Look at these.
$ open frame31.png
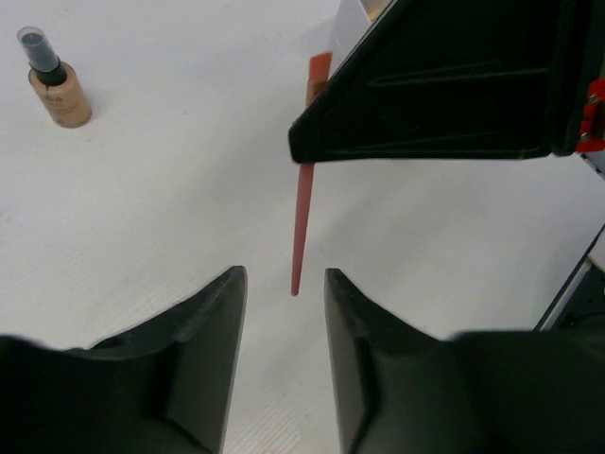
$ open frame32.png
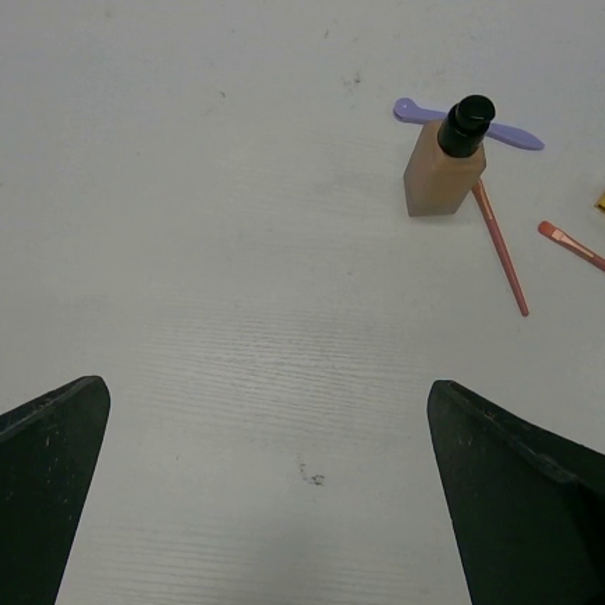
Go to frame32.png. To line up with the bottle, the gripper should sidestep right.
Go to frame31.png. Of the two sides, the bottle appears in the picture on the left.
